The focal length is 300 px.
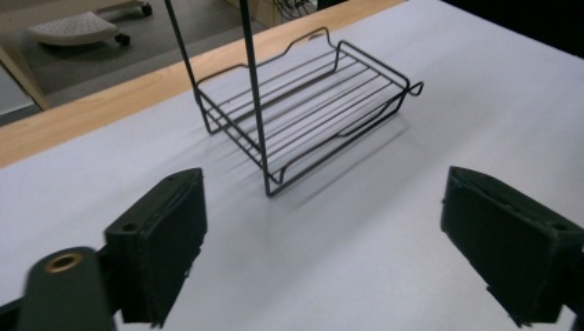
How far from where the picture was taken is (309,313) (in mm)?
218

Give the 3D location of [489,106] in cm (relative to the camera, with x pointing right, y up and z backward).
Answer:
(24.6, 7.3, -37.0)

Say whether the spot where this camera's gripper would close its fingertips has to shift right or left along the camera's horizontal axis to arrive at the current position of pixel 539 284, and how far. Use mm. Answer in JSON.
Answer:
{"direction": "right", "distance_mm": 44}

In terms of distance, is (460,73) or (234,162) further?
(460,73)

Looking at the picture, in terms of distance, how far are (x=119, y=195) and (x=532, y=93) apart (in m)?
0.504

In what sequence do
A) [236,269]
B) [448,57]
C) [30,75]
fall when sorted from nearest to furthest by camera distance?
[236,269]
[448,57]
[30,75]

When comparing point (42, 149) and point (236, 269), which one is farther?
point (42, 149)

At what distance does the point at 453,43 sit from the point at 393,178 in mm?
306

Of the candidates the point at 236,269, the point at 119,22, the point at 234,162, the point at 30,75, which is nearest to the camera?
the point at 236,269

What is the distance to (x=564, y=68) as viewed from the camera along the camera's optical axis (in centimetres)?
42.8

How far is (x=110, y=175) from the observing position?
0.289 meters

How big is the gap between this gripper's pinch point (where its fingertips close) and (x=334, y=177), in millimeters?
186

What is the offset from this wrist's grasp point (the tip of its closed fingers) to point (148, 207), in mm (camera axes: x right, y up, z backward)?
(-44, -2, 43)

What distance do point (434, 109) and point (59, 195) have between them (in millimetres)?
410

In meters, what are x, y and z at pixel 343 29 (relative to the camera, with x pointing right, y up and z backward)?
(0.083, 0.221, -0.484)

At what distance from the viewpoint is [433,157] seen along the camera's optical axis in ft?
1.033

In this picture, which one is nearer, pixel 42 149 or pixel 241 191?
pixel 241 191

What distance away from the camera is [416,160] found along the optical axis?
0.312 meters

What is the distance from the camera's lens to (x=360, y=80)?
0.397 m

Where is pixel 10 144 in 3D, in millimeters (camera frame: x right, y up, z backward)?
(-316, 24, -332)

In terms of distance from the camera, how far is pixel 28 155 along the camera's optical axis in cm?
32.5

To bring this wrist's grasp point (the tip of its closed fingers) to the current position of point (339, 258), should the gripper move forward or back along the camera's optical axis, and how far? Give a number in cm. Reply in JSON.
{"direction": "forward", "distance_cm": 13.1}

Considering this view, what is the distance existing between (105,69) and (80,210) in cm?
145.8

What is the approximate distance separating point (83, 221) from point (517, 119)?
0.474 meters

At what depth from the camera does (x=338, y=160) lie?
30.9cm

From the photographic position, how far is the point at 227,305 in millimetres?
220

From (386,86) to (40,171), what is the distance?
0.398 metres
